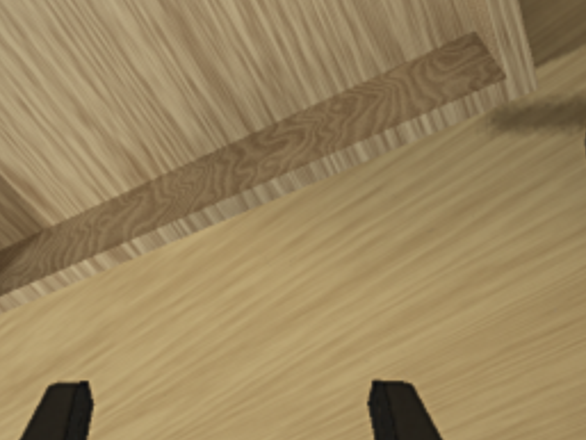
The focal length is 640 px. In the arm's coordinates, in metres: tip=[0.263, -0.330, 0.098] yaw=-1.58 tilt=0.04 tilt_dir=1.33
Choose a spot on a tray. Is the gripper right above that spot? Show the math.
Tray: pixel (71, 28)
Going straight down, the gripper lands at: (238, 210)
Error right in the picture ≈ -0.053 m
Error up in the picture ≈ 0.044 m
Picture right, in the arm's axes = (cos(yaw), sin(yaw)) = (cos(-1.58), sin(-1.58)) = (-0.009, -1.000)
Picture up, in the arm's axes = (-sin(yaw), cos(yaw)) = (1.000, -0.009)
Move = error right * picture right + error up * picture up = -0.053 * (-0.009, -1.000) + 0.044 * (1.000, -0.009) = (0.044, 0.053) m
Goal = tip + move = (0.263, -0.330) + (0.044, 0.053) = (0.307, -0.277) m
Length of the move = sqrt(0.044^2 + 0.053^2) = 0.069 m
Lined up (within 0.02 m)? 0.069 >= 0.02, so no
